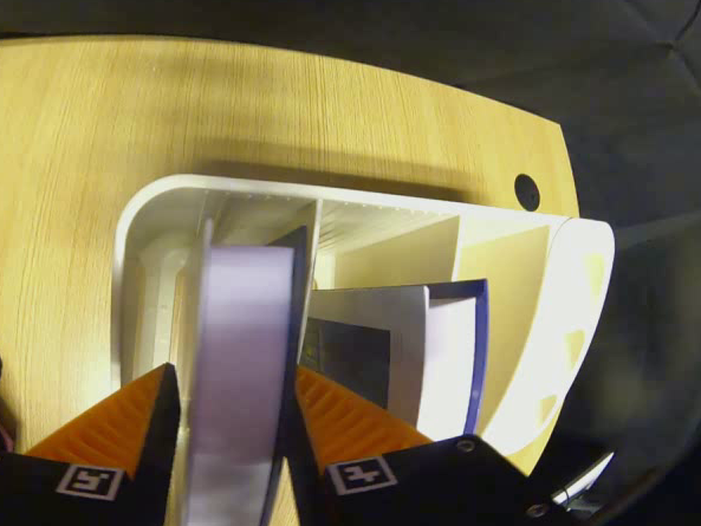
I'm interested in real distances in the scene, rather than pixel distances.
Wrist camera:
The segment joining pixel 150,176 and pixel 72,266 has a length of 11.7 centimeters.
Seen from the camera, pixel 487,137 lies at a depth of 47.1 centimeters.
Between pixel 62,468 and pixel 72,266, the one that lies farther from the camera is pixel 72,266.
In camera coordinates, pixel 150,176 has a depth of 29.2 centimeters.
